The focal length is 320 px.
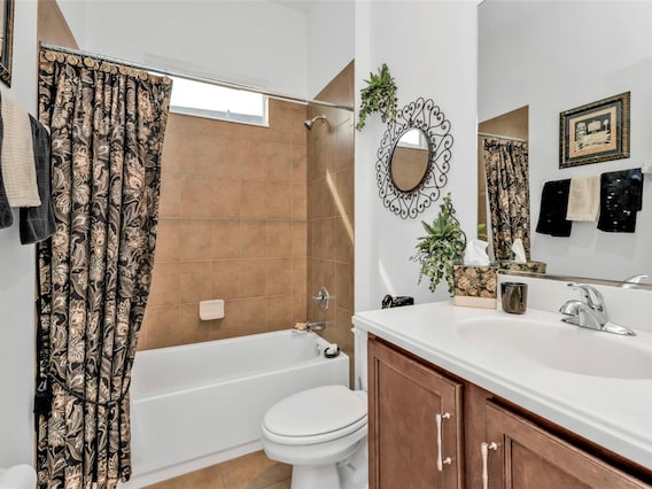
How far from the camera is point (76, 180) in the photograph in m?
1.41

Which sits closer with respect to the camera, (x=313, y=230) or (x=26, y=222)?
(x=26, y=222)

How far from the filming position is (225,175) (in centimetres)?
253

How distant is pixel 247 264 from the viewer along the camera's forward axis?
2616 mm

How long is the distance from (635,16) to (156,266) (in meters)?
2.65

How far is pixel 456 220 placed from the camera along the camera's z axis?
1.33 meters

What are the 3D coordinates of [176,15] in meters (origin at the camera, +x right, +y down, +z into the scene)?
(-1.07, -1.64, 2.38)

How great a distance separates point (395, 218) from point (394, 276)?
1.01 feet

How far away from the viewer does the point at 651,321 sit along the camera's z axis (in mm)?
805

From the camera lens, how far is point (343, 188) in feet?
7.05

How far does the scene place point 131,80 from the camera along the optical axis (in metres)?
1.55

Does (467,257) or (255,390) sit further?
(255,390)

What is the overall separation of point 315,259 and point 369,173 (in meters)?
0.95

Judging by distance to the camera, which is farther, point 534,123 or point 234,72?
point 234,72

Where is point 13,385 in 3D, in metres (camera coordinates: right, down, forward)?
(-1.07, 0.48, 1.16)

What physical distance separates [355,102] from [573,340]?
1.69 meters

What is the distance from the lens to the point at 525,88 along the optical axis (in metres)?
1.13

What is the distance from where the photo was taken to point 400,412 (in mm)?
886

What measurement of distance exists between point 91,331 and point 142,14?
216 cm

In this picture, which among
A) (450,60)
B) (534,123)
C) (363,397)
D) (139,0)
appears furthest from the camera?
(139,0)

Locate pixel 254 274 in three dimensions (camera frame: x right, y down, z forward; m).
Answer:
(-0.57, 0.25, 2.64)

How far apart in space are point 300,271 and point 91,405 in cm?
164

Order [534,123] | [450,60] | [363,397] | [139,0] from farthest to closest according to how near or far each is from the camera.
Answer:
1. [139,0]
2. [363,397]
3. [450,60]
4. [534,123]
